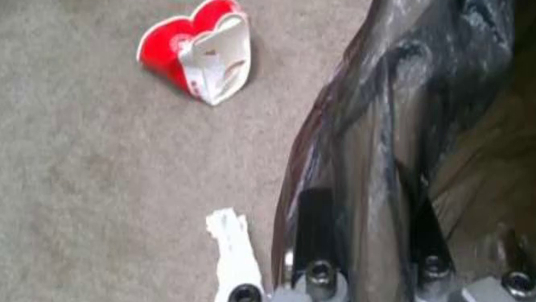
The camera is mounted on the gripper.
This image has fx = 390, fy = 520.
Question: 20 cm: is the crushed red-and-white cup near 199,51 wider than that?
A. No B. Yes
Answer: A.

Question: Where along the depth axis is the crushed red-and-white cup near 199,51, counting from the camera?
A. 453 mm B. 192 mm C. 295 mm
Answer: A.

